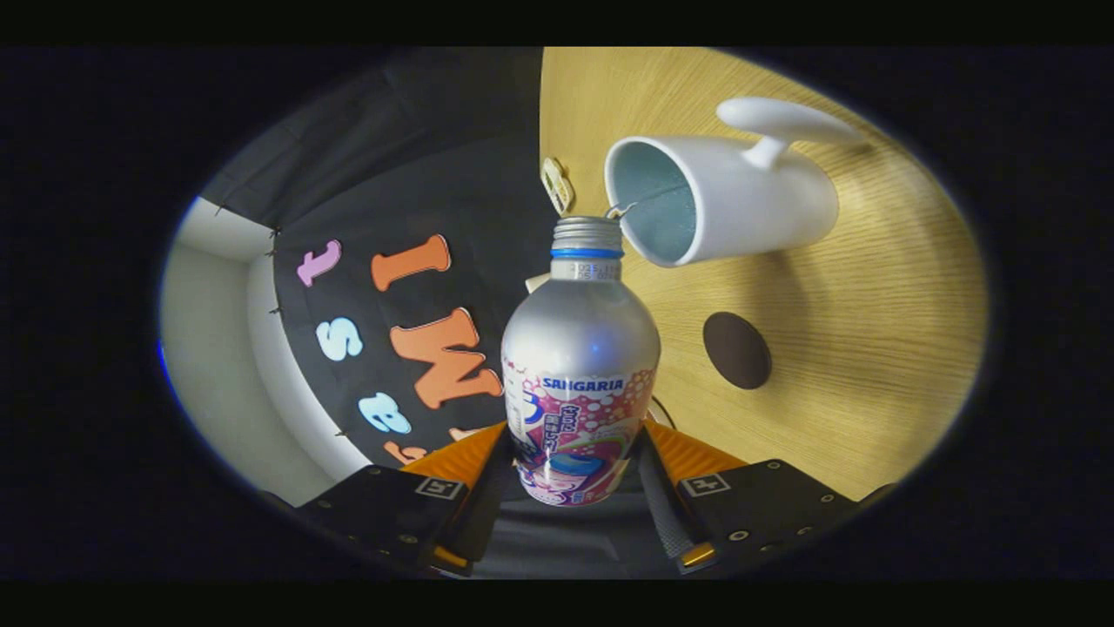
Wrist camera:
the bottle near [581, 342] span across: 58 mm
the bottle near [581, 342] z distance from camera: 92 mm
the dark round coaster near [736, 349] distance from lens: 202 mm
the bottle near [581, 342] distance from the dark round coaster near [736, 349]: 176 mm
